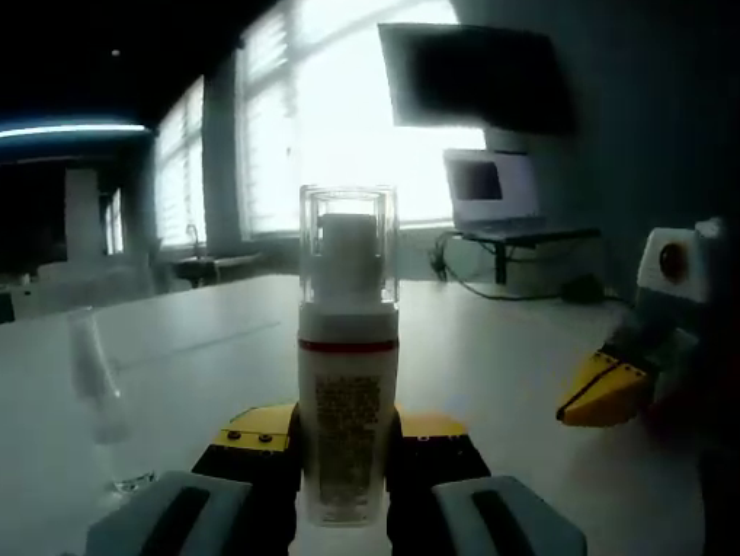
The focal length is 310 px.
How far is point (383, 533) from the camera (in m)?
0.112
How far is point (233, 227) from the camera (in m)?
2.348
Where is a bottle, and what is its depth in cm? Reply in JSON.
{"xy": [346, 338], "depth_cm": 7.9}
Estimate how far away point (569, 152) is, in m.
0.739
